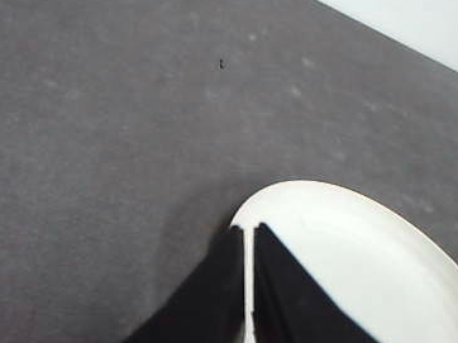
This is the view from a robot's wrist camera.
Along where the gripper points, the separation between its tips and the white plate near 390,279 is 0.21 m.
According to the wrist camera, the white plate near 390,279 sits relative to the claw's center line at 0.17 m down.
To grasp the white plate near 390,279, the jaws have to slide right.
